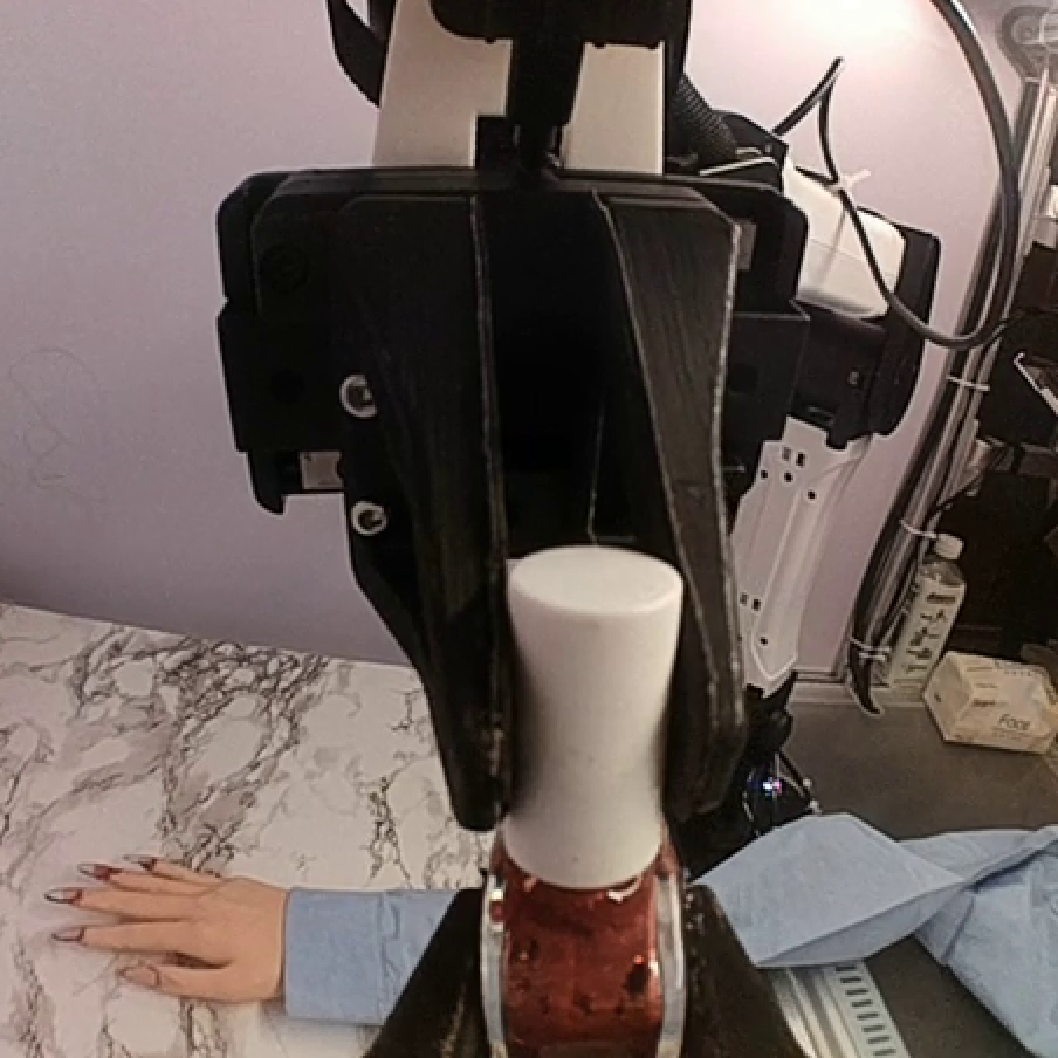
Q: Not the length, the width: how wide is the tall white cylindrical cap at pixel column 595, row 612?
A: 0.013 metres
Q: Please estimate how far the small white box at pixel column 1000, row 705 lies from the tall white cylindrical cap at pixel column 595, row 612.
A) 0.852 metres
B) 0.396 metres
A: A
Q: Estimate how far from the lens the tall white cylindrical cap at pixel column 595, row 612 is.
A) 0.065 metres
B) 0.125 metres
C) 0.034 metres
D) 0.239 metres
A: A
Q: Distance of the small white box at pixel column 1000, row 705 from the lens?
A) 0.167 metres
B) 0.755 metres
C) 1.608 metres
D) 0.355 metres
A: B
